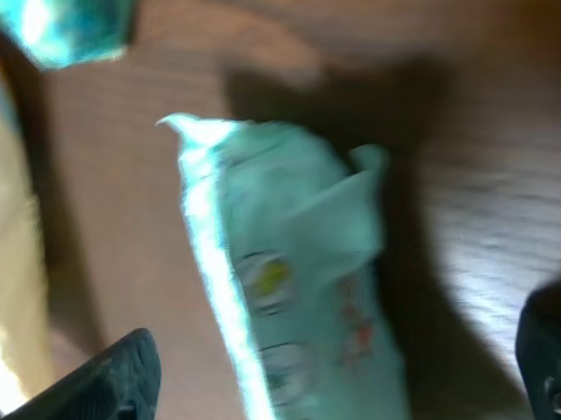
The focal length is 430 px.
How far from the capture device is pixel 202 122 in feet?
0.427

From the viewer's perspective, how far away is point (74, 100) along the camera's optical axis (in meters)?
0.176

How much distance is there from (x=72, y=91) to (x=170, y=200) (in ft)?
0.204

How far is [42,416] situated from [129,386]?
0.021 metres

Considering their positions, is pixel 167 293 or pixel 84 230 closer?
pixel 167 293

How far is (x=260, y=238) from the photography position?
0.087 m

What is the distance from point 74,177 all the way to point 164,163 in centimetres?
6.8

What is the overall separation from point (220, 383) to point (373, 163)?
0.402ft

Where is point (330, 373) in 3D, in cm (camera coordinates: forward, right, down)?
(9.4, 1.1, 3.6)

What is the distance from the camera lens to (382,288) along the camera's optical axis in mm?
112

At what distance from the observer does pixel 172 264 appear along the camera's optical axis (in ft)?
0.562

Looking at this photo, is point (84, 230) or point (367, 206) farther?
point (84, 230)

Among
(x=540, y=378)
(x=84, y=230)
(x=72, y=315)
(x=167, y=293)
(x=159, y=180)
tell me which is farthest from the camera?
(x=72, y=315)

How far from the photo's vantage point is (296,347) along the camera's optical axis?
0.089 meters

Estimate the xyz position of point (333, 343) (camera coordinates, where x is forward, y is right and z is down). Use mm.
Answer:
(95, 12, 30)

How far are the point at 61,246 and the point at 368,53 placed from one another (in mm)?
198

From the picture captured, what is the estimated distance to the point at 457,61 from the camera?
0.081 meters

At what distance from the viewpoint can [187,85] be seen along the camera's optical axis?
0.133 metres

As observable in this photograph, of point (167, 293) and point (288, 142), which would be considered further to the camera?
point (167, 293)

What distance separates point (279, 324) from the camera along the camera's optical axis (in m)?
0.088

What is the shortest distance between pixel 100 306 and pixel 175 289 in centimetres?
7.1

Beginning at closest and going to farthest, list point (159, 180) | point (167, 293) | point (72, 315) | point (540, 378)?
1. point (540, 378)
2. point (159, 180)
3. point (167, 293)
4. point (72, 315)

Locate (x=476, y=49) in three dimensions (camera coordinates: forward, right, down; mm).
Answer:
(79, 38, -31)
